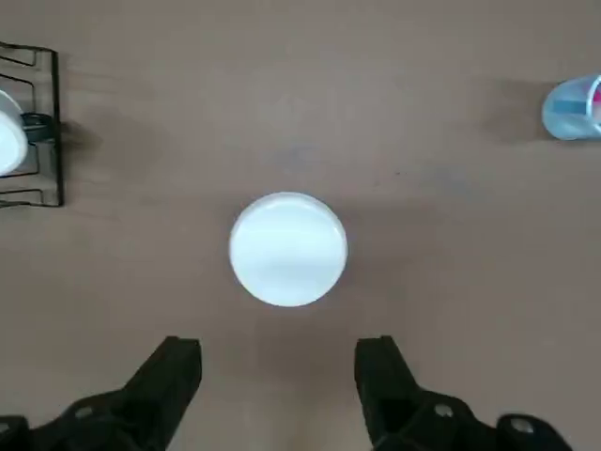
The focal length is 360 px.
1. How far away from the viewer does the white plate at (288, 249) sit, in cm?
53.8 centimetres.
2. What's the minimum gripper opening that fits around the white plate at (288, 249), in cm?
17.5 centimetres.
